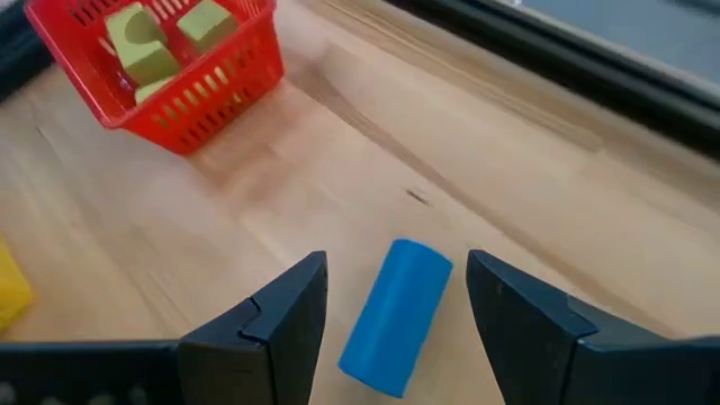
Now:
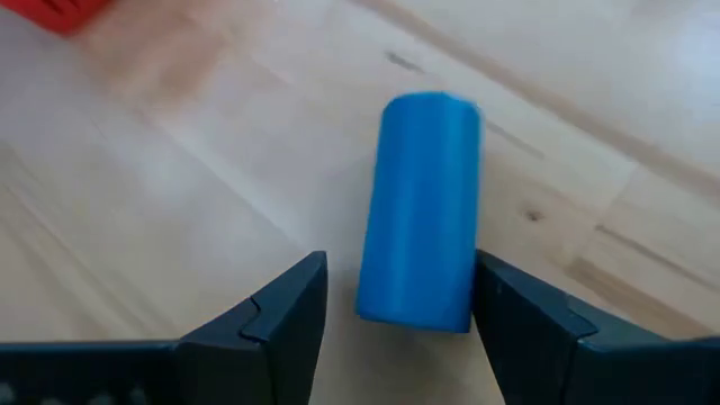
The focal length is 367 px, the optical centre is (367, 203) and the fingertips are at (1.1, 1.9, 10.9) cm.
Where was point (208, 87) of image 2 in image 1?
[281, 201]
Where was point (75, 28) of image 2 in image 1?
[193, 152]
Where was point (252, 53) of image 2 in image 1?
[314, 180]
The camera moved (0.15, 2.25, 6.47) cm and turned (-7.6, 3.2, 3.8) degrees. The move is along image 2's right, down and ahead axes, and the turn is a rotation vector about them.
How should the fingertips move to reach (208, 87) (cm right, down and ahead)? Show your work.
Match in image 1: (281, 201)
Lens distortion: small
Without the rotation = (281, 201) rotated by (7.6, -3.2, -3.8) degrees = (257, 158)
Disparity in y = 158 − 87 = 71 px
Pixels from centre = 158 − 203 = -45 px
Depth = (focal length × move down − pixels from centre × move ahead) / disparity = (367 × 2.25 − (-45) × 6.47) / 71 = (825.75 − (-291.15)) / 71 = 1116.9 / 71 = 15.7 cm
Right of the camera = (x − centre x) × depth / focal length = (208 − 367) × 15.7 / 367 = -6.8 cm
Down from the camera = (y − centre y) × depth / focal length = (87 − 203) × 15.7 / 367 = -5.0 cm
Offset = (right, down, depth) − fingertips = (-6.8, -5.0, 15.7) − (1.1, 1.9, 10.9) = (-7.9, -6.9, 4.8) cm
Between the fingers? no
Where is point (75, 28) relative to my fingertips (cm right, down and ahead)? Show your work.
Match in image 1: (193, 152)
Lens distortion: small
Without the rotation = (193, 152) rotated by (7.6, -3.2, -3.8) degrees = (157, 112)
Disparity in y = 112 − 28 = 84 px
Pixels from centre = 112 − 203 = -91 px
Depth = (focal length × move down − pixels from centre × move ahead) / disparity = (367 × 2.25 − (-91) × 6.47) / 84 = (825.75 − (-588.77)) / 84 = 1414.52 / 84 = 16.8 cm
Right of the camera ≈ -13.5 cm
Down from the camera ≈ -8.1 cm
Offset = (right, down, depth) − fingertips = (-13.5, -8.1, 16.8) − (1.1, 1.9, 10.9) = (-14.6, -10.0, 5.9) cm
Between the fingers? no
